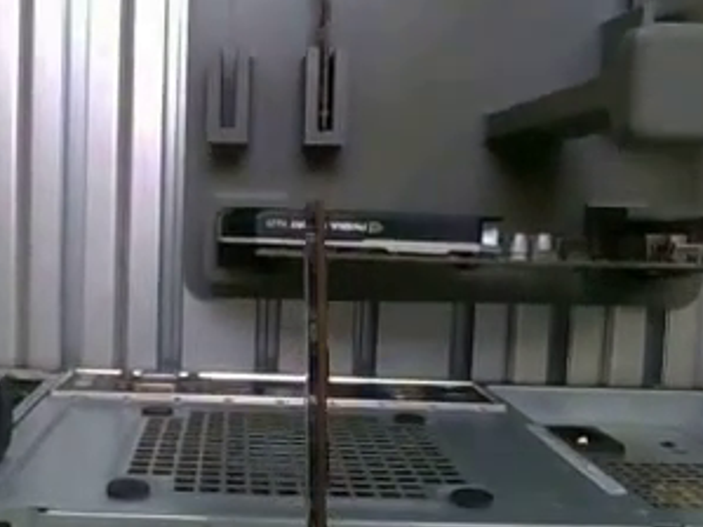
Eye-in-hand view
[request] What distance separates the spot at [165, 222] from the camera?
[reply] 36.2 cm.
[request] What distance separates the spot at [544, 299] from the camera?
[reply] 38.3 cm.
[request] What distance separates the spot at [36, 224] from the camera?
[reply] 35.3 cm.
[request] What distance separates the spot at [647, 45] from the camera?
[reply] 23.6 cm.
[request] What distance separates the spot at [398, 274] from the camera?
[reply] 37.0 cm.
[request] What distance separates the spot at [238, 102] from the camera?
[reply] 33.5 cm.
